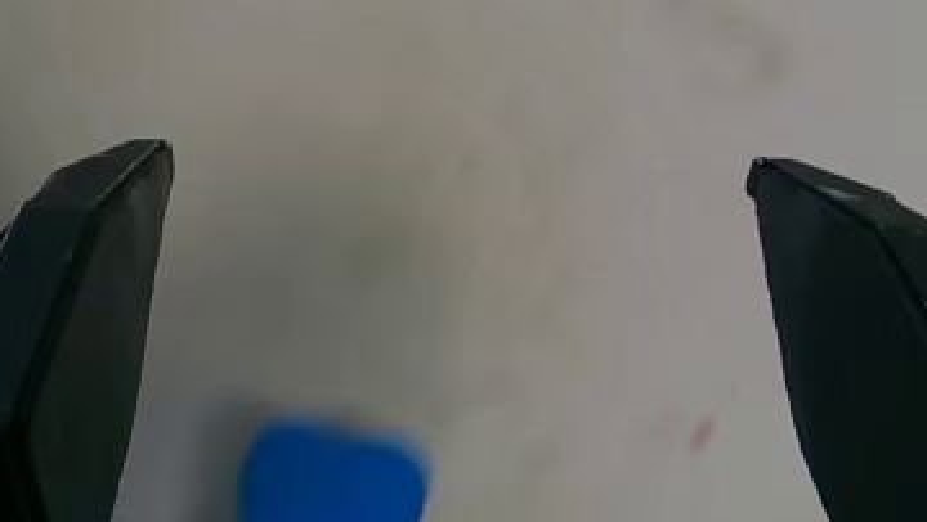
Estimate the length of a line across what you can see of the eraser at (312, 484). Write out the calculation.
Actual size ≈ 3.5 cm
Opposite edges: (238, 483), (428, 488)
Apparent size = √((428 − 238)² + (488 − 483)²) = 190 px
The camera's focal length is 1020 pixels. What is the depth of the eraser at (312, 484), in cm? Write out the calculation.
Distance = focal length × actual size ÷ apparent size = 1020 × 3.5 ÷ 190 = 18.8 cm
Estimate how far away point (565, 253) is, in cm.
21.1
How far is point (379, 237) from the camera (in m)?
0.21
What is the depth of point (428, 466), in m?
0.19
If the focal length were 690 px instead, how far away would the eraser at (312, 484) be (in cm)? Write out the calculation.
Distance = focal length × actual size ÷ apparent size = 690 × 3.5 ÷ 190 = 12.7 cm
